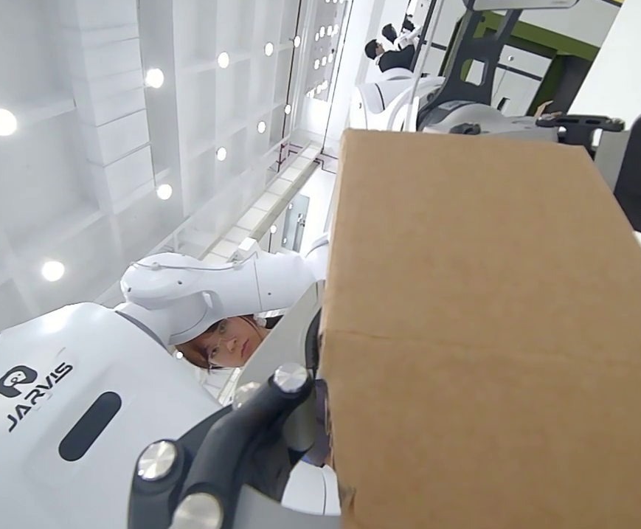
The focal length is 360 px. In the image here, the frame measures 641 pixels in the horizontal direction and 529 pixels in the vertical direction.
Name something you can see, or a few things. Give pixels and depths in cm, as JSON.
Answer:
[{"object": "carton wall", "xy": [512, 348], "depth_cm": 6.4}]

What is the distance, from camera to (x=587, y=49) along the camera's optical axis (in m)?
0.616

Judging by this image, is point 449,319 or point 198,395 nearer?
point 449,319

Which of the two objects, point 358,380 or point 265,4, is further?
point 265,4

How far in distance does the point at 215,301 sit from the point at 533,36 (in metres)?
0.788

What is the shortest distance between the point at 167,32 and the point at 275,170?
2.923m

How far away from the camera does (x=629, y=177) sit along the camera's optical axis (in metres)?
0.157

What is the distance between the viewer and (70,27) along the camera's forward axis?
3.182 metres

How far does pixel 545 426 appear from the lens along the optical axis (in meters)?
0.055

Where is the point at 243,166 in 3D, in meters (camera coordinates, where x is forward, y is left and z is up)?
(5.964, 1.284, 1.654)

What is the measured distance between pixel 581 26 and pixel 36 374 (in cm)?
157.5

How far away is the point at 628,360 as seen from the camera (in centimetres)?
6.0

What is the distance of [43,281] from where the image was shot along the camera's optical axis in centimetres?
379.6

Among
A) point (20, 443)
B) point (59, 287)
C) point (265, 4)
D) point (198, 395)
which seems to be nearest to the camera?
point (20, 443)

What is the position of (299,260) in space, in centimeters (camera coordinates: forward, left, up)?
(52.5, 3.1, 0.9)

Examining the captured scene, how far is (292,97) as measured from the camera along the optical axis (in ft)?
20.560

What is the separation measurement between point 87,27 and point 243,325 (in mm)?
3823

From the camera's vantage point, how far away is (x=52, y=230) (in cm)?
378.5
